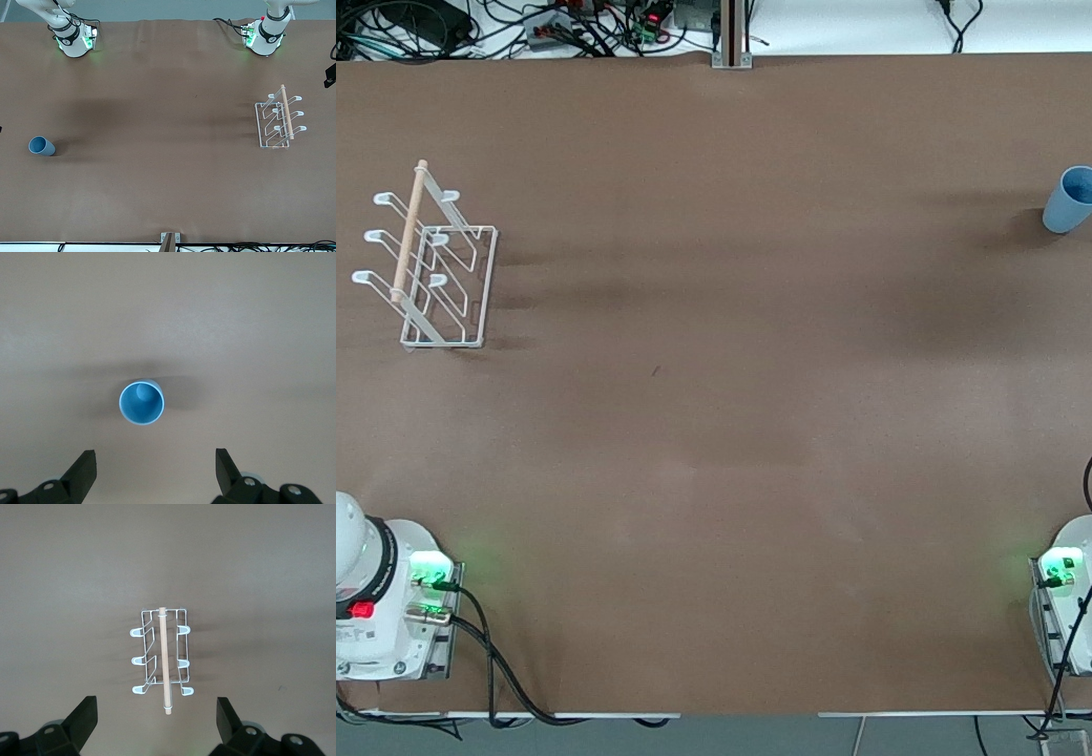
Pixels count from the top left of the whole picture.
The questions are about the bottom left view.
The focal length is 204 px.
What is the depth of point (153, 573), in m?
0.60
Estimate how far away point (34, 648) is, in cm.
62.9
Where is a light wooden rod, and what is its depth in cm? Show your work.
Location: (165, 659)
Opposite edges: (161, 607), (168, 714)
Span in the image = √((168 - 161)² + (714 - 607)²) = 107 px
Actual span ≈ 25.3 cm
Distance = focal length × actual span / span in the image = 204 × 25.3 / 107 = 48.2 cm
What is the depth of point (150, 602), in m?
0.61
